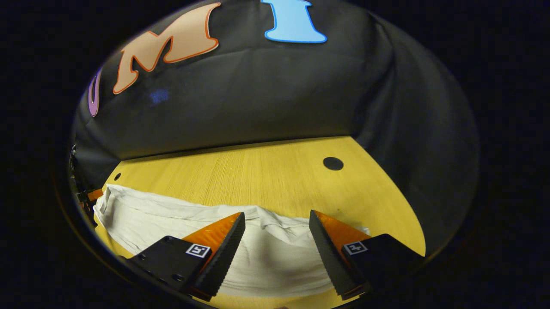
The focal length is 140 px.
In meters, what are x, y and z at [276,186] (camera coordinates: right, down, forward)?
(0.003, 0.067, 0.288)

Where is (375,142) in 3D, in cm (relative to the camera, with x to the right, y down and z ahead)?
(41.7, -7.5, 46.3)

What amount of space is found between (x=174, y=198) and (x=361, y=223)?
1.310ft

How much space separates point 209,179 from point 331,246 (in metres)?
0.317

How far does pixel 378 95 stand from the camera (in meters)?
0.343

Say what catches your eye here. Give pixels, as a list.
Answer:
- trousers (163,212)

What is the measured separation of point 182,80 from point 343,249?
445 mm

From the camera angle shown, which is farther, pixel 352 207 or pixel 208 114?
pixel 208 114

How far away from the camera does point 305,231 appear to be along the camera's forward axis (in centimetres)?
19.3

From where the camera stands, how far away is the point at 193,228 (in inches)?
7.30

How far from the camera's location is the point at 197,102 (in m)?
0.292

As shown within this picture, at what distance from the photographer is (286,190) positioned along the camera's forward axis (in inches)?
10.89

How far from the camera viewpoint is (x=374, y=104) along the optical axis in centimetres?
36.4

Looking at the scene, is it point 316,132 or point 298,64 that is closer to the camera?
point 298,64

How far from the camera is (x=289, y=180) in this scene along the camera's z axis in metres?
0.301

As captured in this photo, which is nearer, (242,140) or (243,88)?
(243,88)

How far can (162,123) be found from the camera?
301mm

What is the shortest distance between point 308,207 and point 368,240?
0.178 metres
